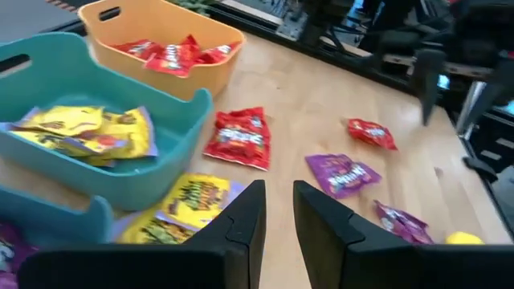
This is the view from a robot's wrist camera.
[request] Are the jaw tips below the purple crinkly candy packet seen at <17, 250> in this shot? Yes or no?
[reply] No
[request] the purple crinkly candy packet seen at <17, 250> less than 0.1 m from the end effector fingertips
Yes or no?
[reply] No
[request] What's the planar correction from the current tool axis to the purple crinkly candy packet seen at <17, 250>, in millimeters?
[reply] 187 mm to the left; 79 mm down
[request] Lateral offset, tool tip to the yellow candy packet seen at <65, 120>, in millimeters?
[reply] 198 mm to the left
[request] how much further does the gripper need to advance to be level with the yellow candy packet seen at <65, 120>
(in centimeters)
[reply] 14.6 cm
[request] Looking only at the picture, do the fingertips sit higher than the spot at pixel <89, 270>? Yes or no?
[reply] Yes
